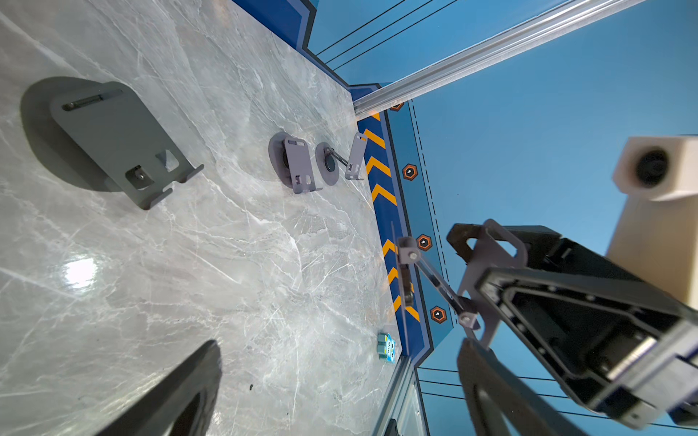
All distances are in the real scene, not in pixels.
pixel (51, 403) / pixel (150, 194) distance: 13.2 cm
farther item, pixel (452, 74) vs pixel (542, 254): pixel (452, 74)
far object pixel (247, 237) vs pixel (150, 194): pixel (247, 237)
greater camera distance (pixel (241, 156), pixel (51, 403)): pixel (241, 156)
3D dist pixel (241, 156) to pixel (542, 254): 32.3 cm
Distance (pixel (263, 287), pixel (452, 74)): 64.6 cm
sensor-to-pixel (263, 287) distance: 30.0 cm
